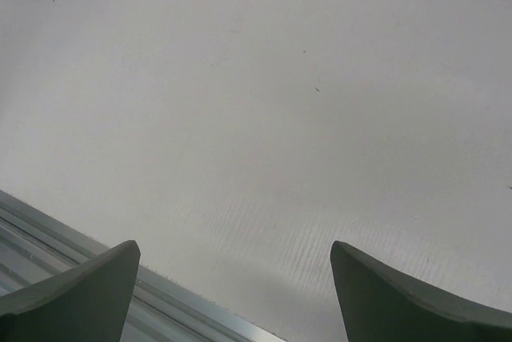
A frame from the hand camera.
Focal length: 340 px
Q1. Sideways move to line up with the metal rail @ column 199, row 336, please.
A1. Left 1.2 inches.

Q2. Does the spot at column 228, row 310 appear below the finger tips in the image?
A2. Yes.

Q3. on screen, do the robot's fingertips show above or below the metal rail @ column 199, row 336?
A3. Above.

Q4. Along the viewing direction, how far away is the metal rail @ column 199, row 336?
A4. 12.4 inches.

